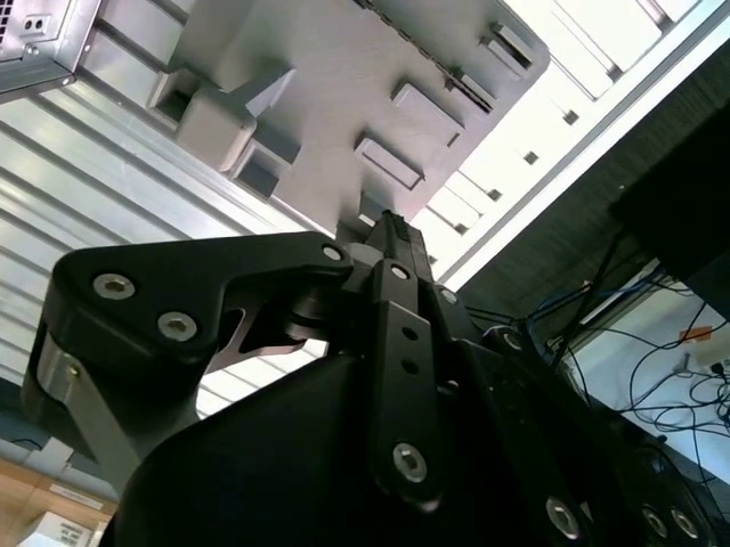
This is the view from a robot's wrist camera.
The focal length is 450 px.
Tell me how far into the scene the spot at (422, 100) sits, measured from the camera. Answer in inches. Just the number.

12.5

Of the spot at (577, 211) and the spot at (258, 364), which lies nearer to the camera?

spot at (258, 364)

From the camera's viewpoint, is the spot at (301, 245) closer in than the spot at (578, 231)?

yep

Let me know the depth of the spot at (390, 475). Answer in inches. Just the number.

2.5

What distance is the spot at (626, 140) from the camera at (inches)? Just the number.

45.2

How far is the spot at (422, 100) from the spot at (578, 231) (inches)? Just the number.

44.6

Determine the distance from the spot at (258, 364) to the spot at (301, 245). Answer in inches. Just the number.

15.5

